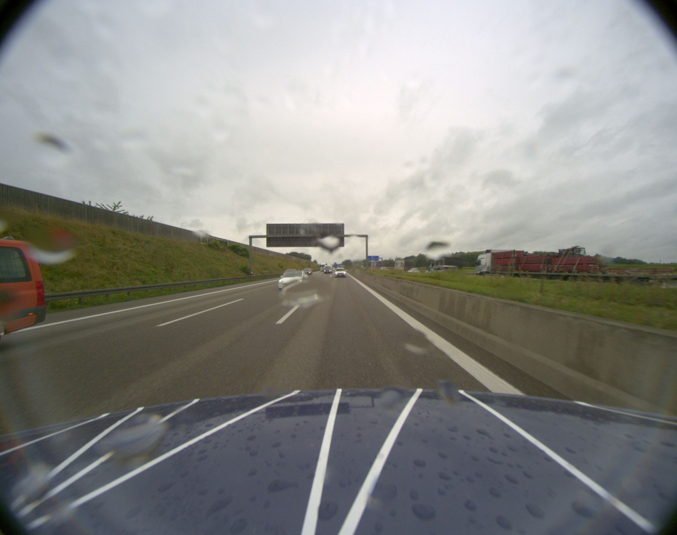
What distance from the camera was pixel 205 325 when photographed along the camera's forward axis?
744 centimetres

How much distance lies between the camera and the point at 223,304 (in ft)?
39.0

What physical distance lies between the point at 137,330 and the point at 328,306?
6.39 meters

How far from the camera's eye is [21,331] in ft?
17.7

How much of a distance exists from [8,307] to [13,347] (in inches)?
33.5

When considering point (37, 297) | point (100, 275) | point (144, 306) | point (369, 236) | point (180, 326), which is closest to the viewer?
point (37, 297)

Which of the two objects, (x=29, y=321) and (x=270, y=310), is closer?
(x=29, y=321)

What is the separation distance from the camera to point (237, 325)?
7.35 metres

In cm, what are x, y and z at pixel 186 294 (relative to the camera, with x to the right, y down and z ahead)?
(-1131, 177, 1755)

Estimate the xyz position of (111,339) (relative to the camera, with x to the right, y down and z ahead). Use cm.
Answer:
(-587, 179, 610)

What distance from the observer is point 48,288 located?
5625mm

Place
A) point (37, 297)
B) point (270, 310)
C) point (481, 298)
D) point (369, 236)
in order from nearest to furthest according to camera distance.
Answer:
point (481, 298) < point (37, 297) < point (270, 310) < point (369, 236)

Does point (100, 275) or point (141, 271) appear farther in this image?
point (141, 271)

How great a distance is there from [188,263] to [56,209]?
1143 centimetres

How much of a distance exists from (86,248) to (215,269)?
13392mm

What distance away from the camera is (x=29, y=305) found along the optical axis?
17.2ft

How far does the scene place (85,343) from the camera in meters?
5.88

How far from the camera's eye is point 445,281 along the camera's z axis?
984cm

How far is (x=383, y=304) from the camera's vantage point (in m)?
10.4

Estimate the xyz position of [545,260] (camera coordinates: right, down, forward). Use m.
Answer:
(17.08, -0.77, 19.75)

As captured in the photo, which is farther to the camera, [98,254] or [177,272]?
[177,272]

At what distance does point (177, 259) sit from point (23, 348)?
2621 centimetres

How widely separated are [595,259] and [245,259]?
166 ft
